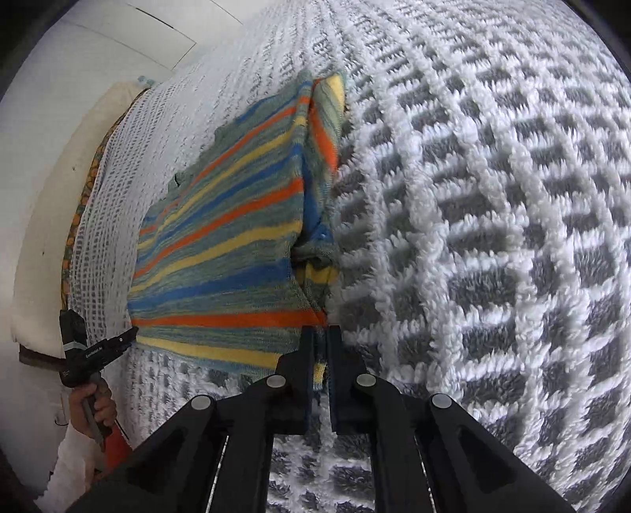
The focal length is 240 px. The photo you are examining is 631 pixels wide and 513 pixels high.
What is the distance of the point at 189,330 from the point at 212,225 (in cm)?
9.1

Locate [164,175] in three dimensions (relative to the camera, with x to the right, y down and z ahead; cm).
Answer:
(-31.8, -19.4, 39.8)

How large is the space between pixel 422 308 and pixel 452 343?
1.9 centimetres

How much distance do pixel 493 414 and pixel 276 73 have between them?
0.374 metres

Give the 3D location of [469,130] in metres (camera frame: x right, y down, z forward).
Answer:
(0.075, -0.070, 0.090)

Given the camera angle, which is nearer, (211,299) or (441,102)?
(441,102)

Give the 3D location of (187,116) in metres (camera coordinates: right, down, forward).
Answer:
(-0.335, -0.393, 0.460)

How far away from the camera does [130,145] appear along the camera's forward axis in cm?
68.5

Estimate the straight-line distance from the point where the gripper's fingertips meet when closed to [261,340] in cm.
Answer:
3.4

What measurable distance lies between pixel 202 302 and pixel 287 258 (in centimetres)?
9.3

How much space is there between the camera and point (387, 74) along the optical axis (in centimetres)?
12.7

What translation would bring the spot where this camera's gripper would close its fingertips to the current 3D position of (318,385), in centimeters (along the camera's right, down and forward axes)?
(-0.1, 1.9, -2.1)

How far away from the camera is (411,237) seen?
10.0cm

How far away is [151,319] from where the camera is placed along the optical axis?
24.3 cm

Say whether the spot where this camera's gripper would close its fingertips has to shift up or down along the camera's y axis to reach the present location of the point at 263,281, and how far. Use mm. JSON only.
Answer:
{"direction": "up", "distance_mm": 30}

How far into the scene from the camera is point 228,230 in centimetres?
17.2

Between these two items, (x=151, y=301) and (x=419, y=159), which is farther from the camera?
(x=151, y=301)

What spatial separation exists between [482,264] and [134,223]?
0.662 metres

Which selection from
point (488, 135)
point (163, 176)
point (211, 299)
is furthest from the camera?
point (163, 176)

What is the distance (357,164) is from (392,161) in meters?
0.022

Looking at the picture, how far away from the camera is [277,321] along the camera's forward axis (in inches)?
5.04

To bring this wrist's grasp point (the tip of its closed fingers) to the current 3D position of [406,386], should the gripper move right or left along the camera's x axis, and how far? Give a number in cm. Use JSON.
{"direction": "right", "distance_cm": 3.4}

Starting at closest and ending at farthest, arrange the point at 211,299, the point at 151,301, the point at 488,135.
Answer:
the point at 488,135 < the point at 211,299 < the point at 151,301

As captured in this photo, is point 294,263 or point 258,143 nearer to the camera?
point 294,263

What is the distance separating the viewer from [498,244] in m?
0.077

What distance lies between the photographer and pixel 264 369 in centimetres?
12.8

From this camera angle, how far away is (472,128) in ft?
0.291
